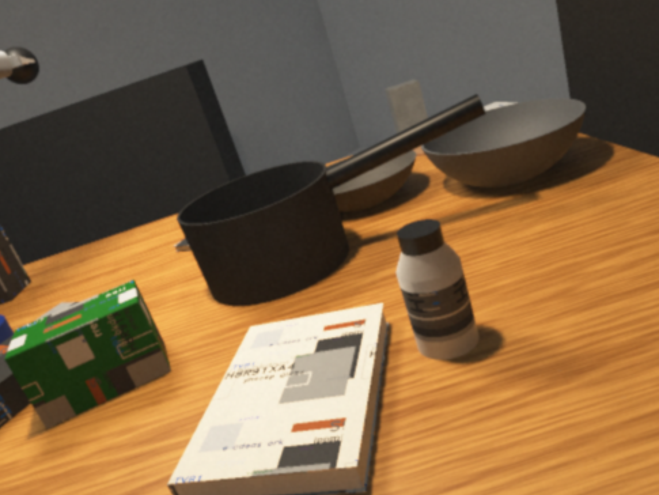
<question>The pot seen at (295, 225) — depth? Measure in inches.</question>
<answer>Its depth is about 22.0 inches.</answer>
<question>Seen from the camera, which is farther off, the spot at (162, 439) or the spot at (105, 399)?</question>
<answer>Farther: the spot at (105, 399)</answer>
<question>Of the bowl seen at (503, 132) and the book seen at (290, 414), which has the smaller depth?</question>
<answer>The nearer one is the book.</answer>
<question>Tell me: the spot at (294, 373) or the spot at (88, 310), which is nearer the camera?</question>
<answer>The spot at (294, 373), by the look of it.</answer>
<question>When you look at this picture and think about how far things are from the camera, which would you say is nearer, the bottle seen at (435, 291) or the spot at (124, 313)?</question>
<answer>The bottle seen at (435, 291) is closer.</answer>
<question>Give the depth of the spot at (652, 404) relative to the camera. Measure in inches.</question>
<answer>Its depth is about 12.4 inches.</answer>
